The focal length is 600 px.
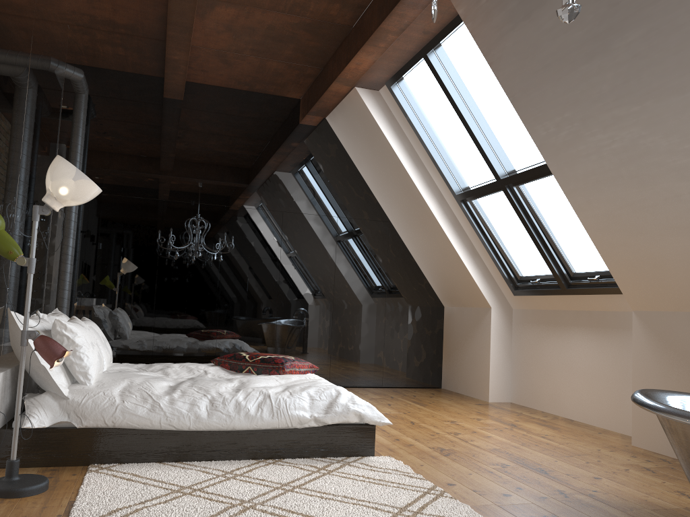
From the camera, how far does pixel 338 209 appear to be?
7.12 m

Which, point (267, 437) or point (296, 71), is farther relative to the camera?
point (296, 71)

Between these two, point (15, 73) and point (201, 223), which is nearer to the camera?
point (15, 73)

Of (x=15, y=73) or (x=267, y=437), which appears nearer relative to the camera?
(x=267, y=437)

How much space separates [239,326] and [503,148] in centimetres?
342

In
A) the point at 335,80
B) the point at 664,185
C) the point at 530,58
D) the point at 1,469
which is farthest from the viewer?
the point at 335,80

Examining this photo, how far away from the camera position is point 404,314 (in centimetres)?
729

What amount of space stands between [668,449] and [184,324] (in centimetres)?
467

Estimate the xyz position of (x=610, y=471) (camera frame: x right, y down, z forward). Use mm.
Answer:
(1614, 1295, 3628)

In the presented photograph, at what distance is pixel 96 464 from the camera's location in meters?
3.22

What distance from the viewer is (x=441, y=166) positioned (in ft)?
19.8

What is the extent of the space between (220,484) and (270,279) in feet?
13.0

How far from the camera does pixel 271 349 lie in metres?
6.76

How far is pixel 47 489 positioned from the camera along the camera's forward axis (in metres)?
2.77

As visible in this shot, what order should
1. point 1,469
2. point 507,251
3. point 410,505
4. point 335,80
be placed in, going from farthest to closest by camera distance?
1. point 507,251
2. point 335,80
3. point 1,469
4. point 410,505

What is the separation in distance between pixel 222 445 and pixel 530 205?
3378mm

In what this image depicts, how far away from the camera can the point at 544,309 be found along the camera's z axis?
5976 mm

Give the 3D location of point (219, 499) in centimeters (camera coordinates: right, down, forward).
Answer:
(-58, 110, 273)

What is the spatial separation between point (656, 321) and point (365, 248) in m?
3.56

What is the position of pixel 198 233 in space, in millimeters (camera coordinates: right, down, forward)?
(-1620, -272, 6604)

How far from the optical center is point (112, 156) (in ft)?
21.0

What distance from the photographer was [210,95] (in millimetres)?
6747

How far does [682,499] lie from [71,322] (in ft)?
11.4
